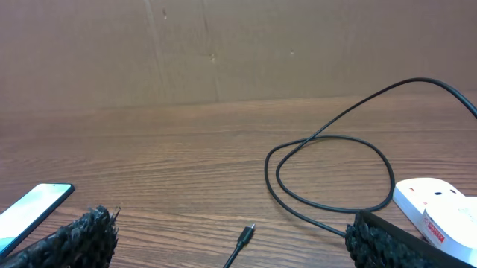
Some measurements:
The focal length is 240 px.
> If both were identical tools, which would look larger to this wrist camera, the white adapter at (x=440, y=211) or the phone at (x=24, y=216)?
the white adapter
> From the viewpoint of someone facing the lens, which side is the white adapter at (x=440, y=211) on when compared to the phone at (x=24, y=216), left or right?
left
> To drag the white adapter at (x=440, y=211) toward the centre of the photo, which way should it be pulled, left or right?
left
